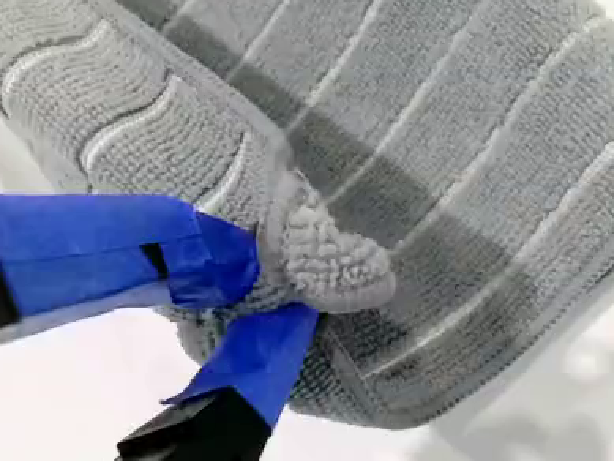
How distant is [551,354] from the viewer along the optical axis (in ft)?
0.637

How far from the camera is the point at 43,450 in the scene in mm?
296

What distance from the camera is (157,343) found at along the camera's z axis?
260 mm

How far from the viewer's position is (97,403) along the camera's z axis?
276 mm

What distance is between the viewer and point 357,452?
0.227 m

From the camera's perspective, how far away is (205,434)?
0.100 meters
